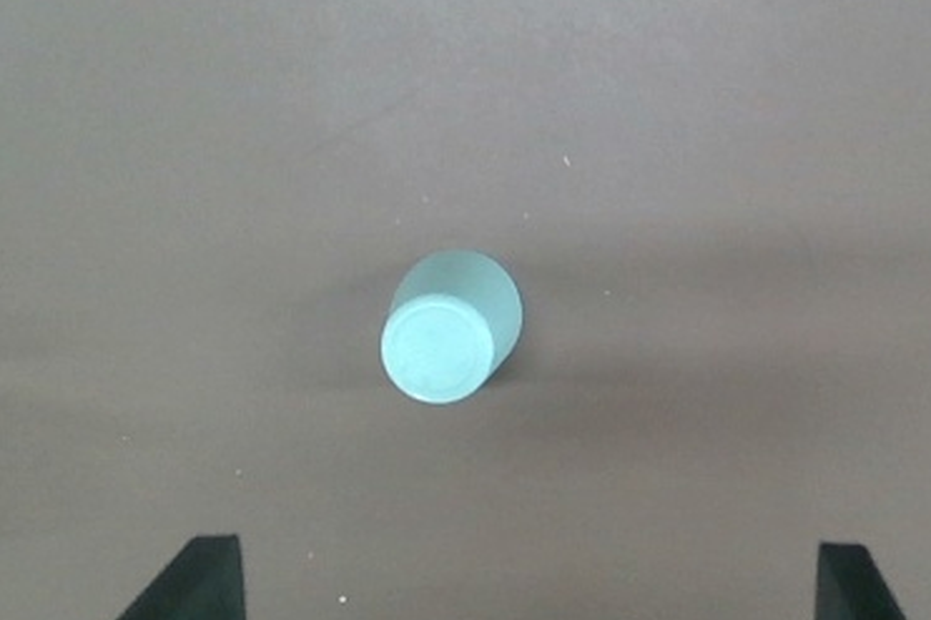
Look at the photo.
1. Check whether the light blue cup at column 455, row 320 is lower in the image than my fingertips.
no
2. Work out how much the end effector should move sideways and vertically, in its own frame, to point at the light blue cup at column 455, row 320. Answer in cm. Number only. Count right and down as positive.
(-5.9, 3.0)
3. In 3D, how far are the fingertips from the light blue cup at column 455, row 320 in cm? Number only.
32.3
